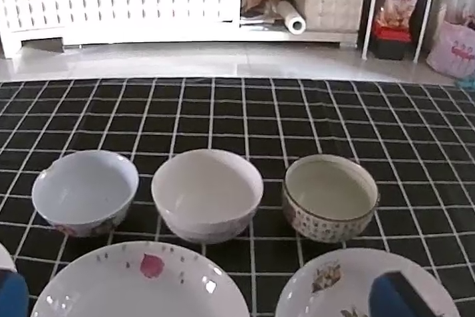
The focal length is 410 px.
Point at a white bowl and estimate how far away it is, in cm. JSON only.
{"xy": [208, 193], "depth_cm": 45.4}
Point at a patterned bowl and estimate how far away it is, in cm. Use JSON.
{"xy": [330, 198], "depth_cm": 41.3}
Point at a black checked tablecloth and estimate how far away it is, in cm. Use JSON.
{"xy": [431, 161], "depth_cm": 53.4}
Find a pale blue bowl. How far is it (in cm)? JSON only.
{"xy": [84, 190], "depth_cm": 45.8}
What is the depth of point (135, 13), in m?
1.768
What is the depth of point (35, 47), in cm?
195.1
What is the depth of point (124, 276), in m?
0.378
